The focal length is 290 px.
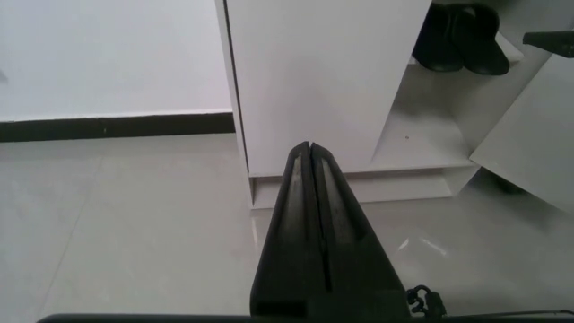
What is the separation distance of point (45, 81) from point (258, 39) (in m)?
0.509

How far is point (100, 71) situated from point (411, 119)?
1.968 feet

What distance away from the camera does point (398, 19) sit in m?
0.300

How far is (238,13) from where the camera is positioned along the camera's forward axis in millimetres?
281

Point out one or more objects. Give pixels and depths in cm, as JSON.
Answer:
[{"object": "floor", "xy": [117, 234], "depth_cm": 54.6}]

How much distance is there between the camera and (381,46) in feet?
1.054

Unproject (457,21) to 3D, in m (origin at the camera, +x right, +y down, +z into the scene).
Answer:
(0.244, -0.203, 0.410)

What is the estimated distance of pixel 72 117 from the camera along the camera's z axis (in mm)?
627

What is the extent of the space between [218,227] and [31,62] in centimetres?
45.6

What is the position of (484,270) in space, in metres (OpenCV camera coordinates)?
(0.358, 0.189, 0.521)

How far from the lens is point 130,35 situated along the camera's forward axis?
0.512m

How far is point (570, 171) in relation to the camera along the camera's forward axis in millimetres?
399

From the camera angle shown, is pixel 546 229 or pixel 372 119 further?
pixel 546 229

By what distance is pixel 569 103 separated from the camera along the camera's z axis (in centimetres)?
36.3

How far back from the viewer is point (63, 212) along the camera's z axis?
571 millimetres

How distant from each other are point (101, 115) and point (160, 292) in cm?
39.5

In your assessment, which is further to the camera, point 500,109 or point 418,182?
point 418,182

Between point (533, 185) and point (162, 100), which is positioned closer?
point (533, 185)
